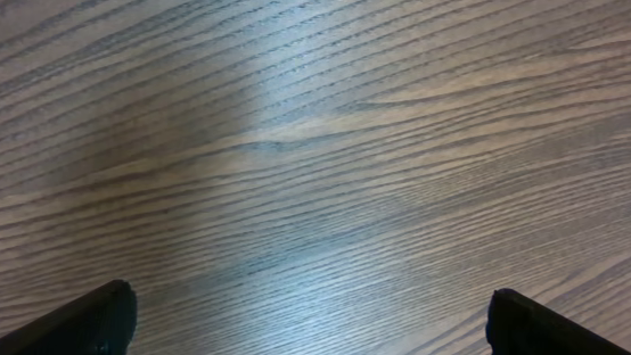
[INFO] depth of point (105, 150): 18.8 cm
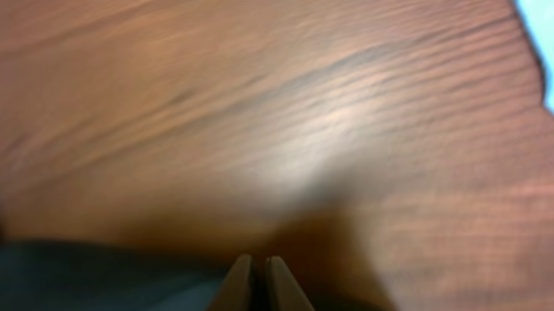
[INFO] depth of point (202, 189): 27.7 cm
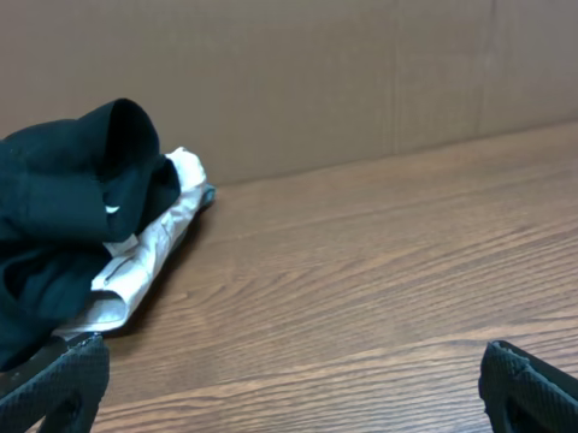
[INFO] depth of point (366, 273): 38.8 cm
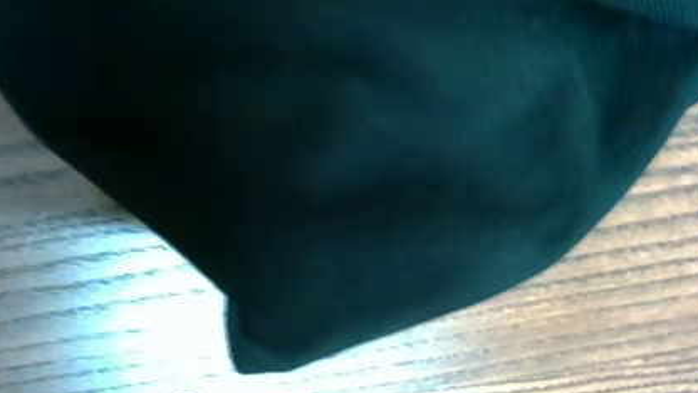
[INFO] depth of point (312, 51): 9.5 cm
